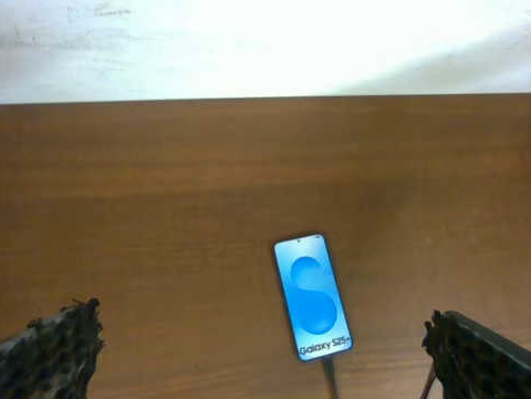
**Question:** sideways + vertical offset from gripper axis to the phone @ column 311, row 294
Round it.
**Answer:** right 0.05 metres, down 0.25 metres

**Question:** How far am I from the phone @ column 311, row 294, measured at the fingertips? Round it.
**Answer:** 0.40 metres

